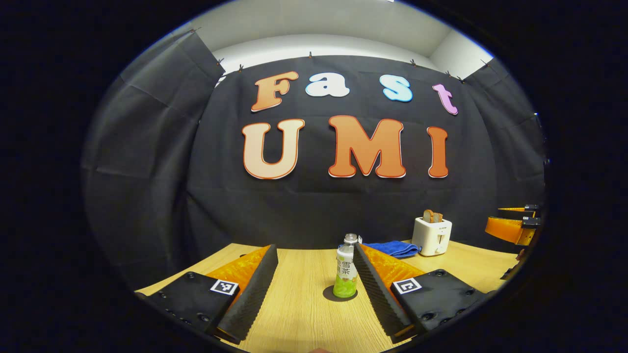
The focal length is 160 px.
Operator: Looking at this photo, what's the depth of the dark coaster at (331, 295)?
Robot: It's 0.319m away.
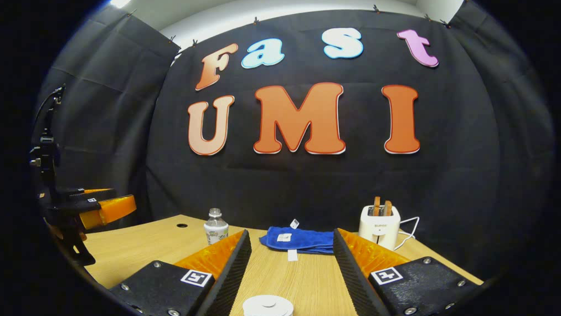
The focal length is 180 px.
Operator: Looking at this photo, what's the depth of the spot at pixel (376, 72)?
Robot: It's 0.578m away.
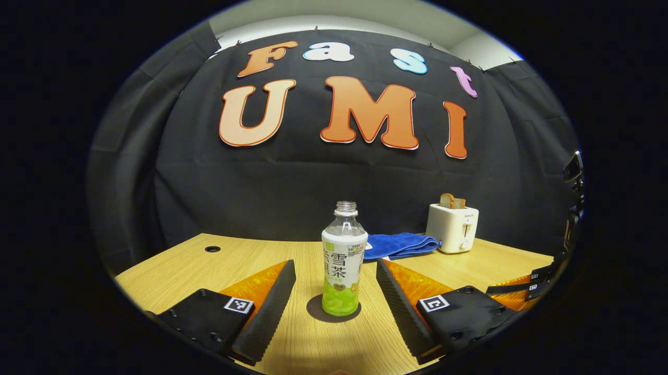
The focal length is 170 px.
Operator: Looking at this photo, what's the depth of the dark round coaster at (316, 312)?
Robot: It's 0.212m away.
